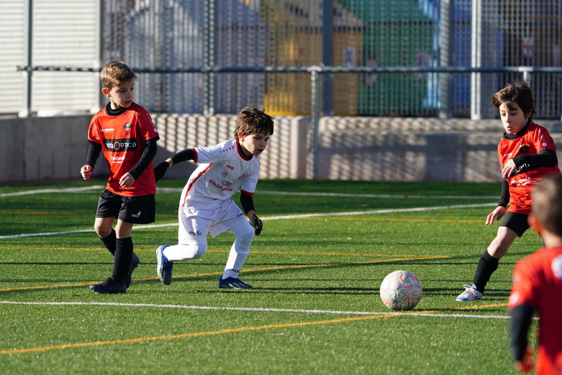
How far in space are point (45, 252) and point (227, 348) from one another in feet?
26.5

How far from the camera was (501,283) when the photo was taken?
14.0 m

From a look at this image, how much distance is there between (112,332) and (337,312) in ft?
5.93

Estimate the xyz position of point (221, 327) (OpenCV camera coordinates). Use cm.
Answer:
(-35, 82, 1069)

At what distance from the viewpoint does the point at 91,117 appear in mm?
37000

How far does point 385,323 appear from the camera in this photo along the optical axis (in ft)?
35.8

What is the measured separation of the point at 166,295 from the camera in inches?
506

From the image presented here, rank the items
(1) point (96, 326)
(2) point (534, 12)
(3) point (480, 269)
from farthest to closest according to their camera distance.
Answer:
(2) point (534, 12) > (3) point (480, 269) > (1) point (96, 326)

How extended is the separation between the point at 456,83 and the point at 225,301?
945 inches

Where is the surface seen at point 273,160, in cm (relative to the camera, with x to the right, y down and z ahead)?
(-16, -55, 3625)

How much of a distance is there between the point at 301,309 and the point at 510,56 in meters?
24.6

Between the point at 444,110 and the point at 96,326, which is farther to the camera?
the point at 444,110

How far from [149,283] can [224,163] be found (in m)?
1.24

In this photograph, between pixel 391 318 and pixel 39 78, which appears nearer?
pixel 391 318

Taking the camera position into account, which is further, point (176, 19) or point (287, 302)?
point (176, 19)

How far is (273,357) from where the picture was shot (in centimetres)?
923

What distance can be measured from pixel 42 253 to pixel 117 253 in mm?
4090

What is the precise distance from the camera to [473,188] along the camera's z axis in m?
31.7

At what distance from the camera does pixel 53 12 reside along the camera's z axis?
39875 mm

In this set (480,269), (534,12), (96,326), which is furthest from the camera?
(534,12)

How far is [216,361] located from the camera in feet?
29.8

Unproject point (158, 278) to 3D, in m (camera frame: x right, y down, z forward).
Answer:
(-0.98, 0.73, 14.47)

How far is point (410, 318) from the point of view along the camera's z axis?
1124 centimetres
